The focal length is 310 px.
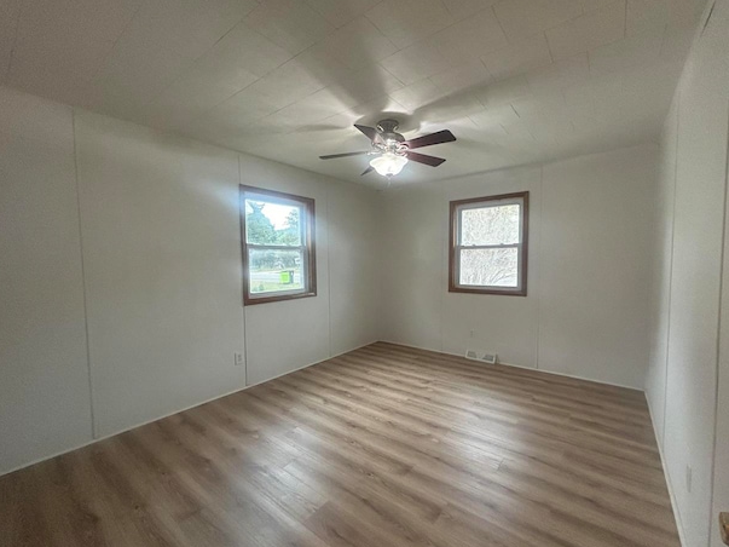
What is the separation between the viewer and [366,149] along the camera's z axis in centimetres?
322

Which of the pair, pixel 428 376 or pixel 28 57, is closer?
pixel 28 57

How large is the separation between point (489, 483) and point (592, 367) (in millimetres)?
2335

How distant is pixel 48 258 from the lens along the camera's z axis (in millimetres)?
2227

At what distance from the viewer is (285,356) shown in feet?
12.5

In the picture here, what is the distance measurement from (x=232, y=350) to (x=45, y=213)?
183 centimetres

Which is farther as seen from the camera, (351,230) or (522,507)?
(351,230)

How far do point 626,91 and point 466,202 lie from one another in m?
2.22

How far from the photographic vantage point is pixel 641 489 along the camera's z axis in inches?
68.1

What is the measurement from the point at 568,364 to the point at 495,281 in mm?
1281

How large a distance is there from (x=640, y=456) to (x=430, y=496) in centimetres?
154

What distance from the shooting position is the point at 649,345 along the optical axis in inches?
112

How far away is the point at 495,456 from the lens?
2.09 metres

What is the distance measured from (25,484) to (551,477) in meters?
3.30

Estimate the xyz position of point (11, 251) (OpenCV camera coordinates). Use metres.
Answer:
(-2.31, -0.14, 2.09)

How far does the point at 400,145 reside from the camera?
8.36 ft

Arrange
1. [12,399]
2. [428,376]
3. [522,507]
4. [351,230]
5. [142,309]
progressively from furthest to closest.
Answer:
1. [351,230]
2. [428,376]
3. [142,309]
4. [12,399]
5. [522,507]

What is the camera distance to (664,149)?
2448 mm

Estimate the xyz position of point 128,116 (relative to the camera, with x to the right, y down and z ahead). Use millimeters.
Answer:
(-1857, -1232, 2506)

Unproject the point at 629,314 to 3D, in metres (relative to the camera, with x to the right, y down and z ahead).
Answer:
(2.76, 0.42, 3.09)

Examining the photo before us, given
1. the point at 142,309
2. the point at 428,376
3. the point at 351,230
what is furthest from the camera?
the point at 351,230

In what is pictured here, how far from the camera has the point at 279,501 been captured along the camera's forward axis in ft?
5.77

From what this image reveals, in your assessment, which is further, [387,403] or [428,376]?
[428,376]
